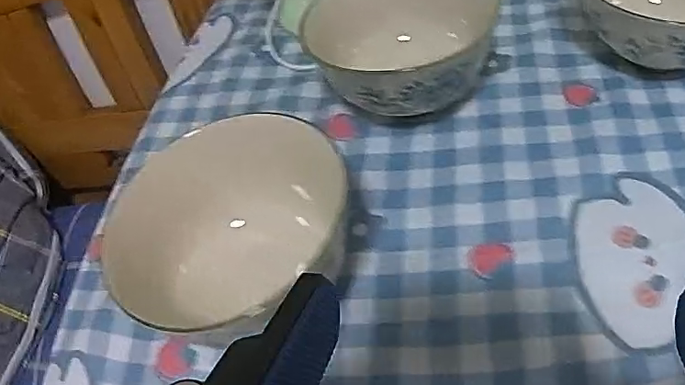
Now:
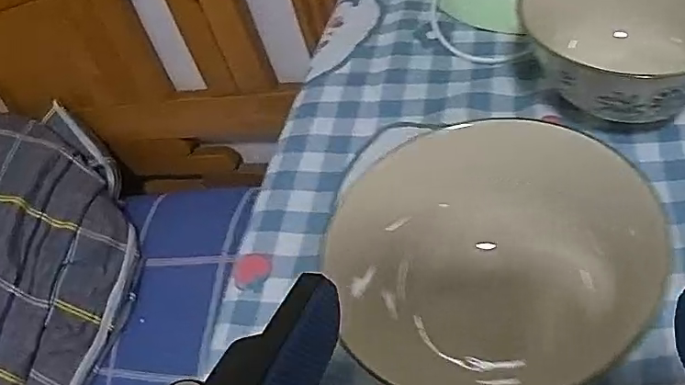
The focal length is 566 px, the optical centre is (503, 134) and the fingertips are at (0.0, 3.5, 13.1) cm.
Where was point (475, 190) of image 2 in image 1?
[231, 176]
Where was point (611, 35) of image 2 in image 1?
[395, 39]
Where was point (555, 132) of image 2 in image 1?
[288, 126]
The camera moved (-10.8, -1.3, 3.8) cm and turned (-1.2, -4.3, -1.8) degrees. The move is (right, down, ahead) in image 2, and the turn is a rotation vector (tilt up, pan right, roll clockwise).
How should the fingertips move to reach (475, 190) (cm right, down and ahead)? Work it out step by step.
In image 1: (231, 176)
Lens distortion: too large to triangulate
Estimated depth ≈ 24.2 cm
Right of the camera = (x - centre x) × depth / focal length = (475 - 503) × 24.2 / 566 = -1.2 cm
Down from the camera = (y - centre y) × depth / focal length = (190 - 134) × 24.2 / 566 = 2.4 cm
Offset = (right, down, depth) - fingertips = (-1.2, 2.4, 24.2) - (0.0, 3.5, 13.1) = (-1.2, -1.1, 11.1) cm
Between the fingers? no
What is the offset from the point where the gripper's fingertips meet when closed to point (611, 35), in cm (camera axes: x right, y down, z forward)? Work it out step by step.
In image 1: (395, 39)
Lens distortion: small
Corrected for the turn = (395, 39) rotated by (1.2, 4.3, 1.8) degrees = (441, 25)
Parallax in x = 441 - 611 = -170 px
Pixels from centre = 441 - 503 = -62 px
Depth = (focal length × move right - pixels from centre × move ahead) / parallax = (566 × (-10.8) - (-62) × 3.8) / (-170) = (-6112.8 - (-235.6)) / (-170) = -5877.2 / (-170) = 34.6 cm
Right of the camera ≈ 6.7 cm
Down from the camera ≈ -6.2 cm
Offset = (right, down, depth) - fingertips = (6.7, -6.2, 34.6) - (0.0, 3.5, 13.1) = (6.7, -9.7, 21.5) cm
Between the fingers? no
